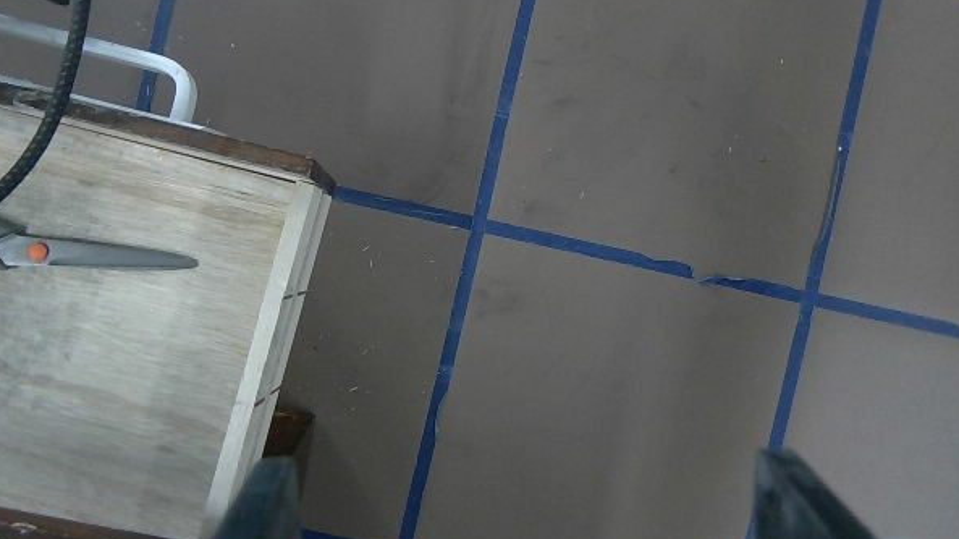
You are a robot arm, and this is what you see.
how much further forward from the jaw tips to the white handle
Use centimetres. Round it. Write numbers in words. twenty-three centimetres
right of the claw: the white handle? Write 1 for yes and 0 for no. 0
